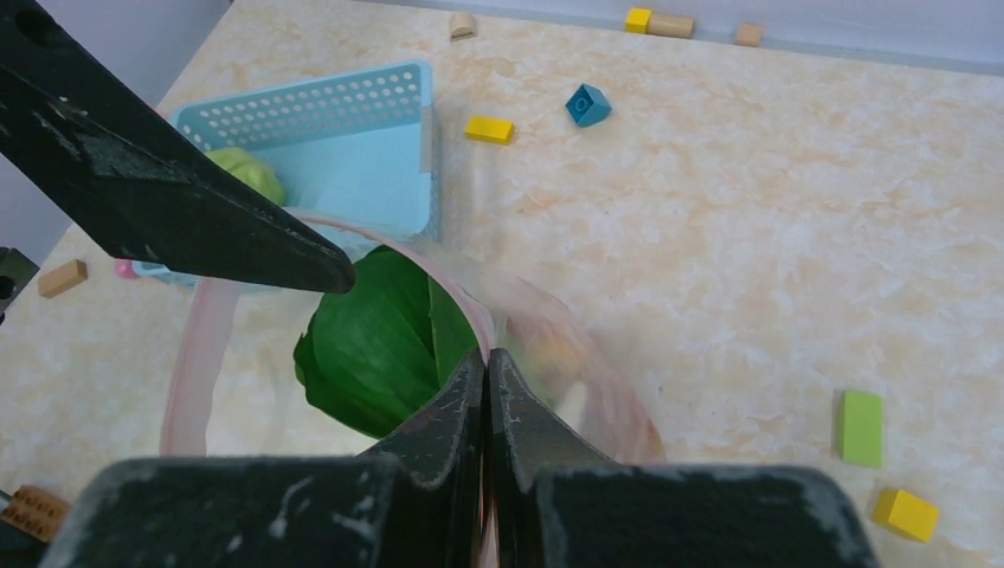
**how long the green brick is in cm?**
5.3 cm

